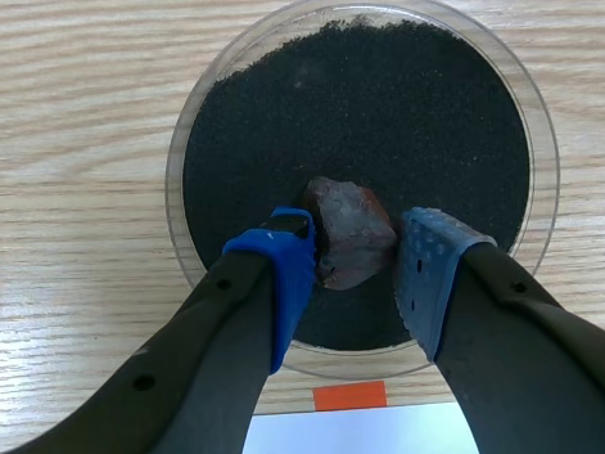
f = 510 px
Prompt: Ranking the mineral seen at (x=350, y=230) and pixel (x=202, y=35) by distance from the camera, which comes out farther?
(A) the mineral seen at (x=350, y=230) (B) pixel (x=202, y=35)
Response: (A) the mineral seen at (x=350, y=230)

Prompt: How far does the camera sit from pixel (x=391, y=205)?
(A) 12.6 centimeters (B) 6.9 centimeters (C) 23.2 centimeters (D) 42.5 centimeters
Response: (A) 12.6 centimeters

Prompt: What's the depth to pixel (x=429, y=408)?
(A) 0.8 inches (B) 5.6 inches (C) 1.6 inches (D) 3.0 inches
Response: (B) 5.6 inches

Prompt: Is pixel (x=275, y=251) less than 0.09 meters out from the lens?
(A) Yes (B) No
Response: (B) No

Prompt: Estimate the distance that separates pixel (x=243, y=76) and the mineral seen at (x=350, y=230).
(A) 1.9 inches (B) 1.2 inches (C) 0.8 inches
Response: (A) 1.9 inches

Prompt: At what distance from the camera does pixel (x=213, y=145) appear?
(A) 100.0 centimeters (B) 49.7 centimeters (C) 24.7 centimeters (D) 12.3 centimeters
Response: (D) 12.3 centimeters

